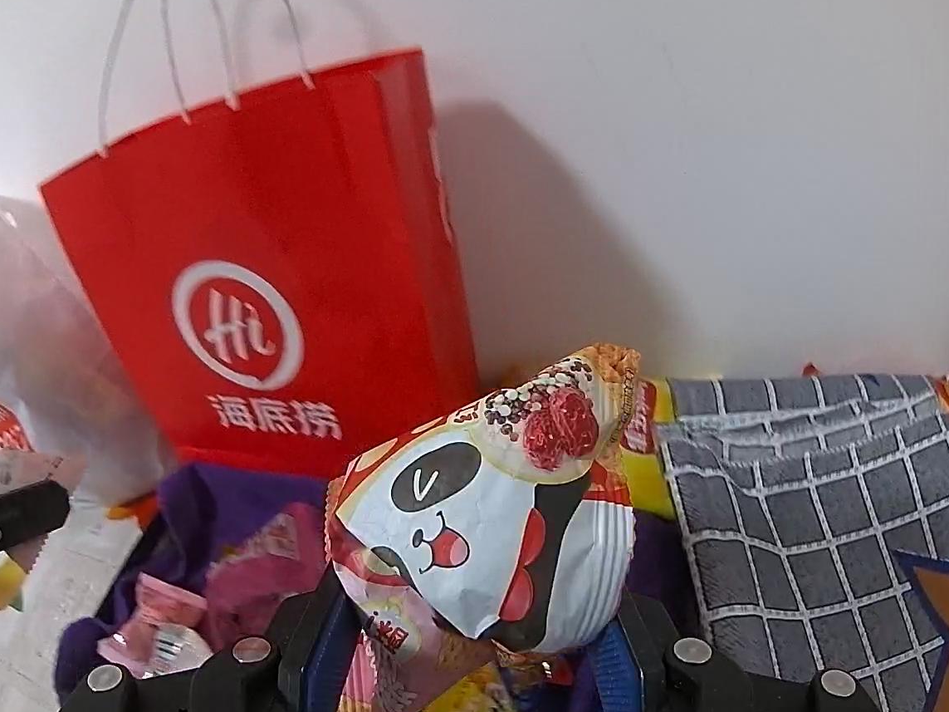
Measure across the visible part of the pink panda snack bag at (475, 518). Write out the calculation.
Actual size ≈ 4.7 cm
Opposite edges: (431, 421), (538, 657)
Size in the image = √((538 − 431)² + (657 − 421)²) = 259 px
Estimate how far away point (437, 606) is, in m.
0.08
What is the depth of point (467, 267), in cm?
33.8
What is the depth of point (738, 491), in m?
0.27
